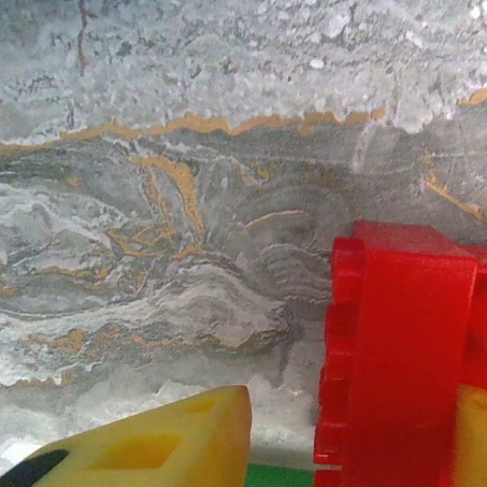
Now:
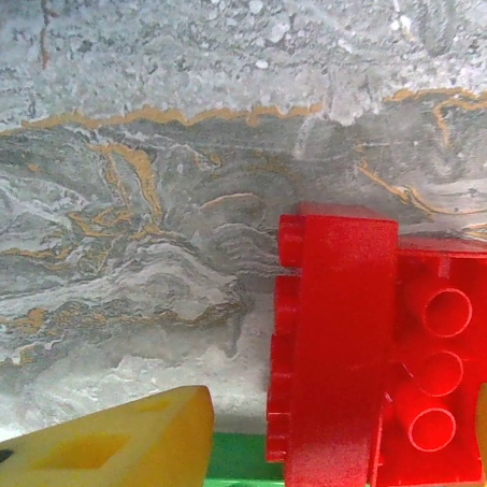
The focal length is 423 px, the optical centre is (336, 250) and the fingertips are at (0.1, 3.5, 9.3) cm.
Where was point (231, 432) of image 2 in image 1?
[275, 466]
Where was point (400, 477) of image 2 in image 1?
out of view
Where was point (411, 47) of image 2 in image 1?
out of view
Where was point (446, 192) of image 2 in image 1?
out of view
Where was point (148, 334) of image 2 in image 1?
[190, 360]
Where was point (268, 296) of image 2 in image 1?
[318, 324]
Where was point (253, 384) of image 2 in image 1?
[299, 418]
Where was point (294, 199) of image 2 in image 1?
[350, 217]
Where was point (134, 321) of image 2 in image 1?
[175, 346]
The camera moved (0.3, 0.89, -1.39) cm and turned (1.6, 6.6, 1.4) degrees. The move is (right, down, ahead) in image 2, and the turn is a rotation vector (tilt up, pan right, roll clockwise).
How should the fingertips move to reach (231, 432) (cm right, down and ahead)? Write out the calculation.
Match in image 1: (275, 466)
Lens distortion: small
With the camera's turn undone = (275, 466) rotated by (-1.6, -6.6, -1.4) degrees = (229, 488)
Shift in y = 488 - 432 = 56 px
Pixels from centre = 488 - 250 = 238 px
Depth = (focal length × move down - pixels from centre × move ahead) / shift = (423 × 0.89 - 238 × (-1.39)) / 56 = (376.47 - (-330.82)) / 56 = 707.29 / 56 = 12.6 cm
Right of the camera = (x - centre x) × depth / focal length = (231 - 336) × 12.6 / 423 = -3.1 cm
Down from the camera = (y - centre y) × depth / focal length = (432 - 250) × 12.6 / 423 = 5.4 cm
Offset = (right, down, depth) - fingertips = (-3.1, 5.4, 12.6) - (0.1, 3.5, 9.3) = (-3.2, 1.9, 3.3) cm
Between the fingers? no
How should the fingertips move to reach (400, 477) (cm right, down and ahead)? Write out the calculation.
Match in image 1: out of view, so can't triangulate
Estimated depth ≈ 10.3 cm
Right of the camera = (x - centre x) × depth / focal length = (400 - 336) × 10.3 / 423 = 1.6 cm
Down from the camera = (y - centre y) × depth / focal length = (477 - 250) × 10.3 / 423 = 5.5 cm
Offset = (right, down, depth) - fingertips = (1.6, 5.5, 10.3) - (0.1, 3.5, 9.3) = (1.5, 2.0, 1.0) cm
Between the fingers? no
